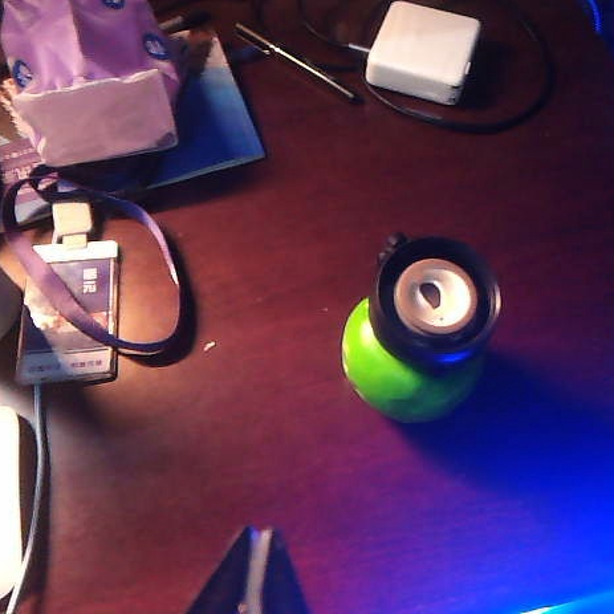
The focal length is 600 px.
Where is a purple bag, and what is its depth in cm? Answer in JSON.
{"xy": [96, 69], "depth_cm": 39.5}
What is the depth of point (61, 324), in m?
0.404
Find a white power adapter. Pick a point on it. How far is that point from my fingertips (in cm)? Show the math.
Where the fingertips would meet: at (258, 538), depth ~ 9.5 cm
White power adapter: at (419, 57), depth ~ 48.6 cm
Forward = object depth - fingertip depth = 48.6 - 9.5 = 39.1 cm
Right of the fingertips ~ 9.1 cm
Down from the fingertips ~ -23.1 cm
Total distance = sqrt(forward**2 + right**2 + down**2) = sqrt(39.1**2 + 9.1**2 + (-23.1)**2) = 46.3 cm
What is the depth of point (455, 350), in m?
0.281
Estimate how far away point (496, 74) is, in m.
0.517
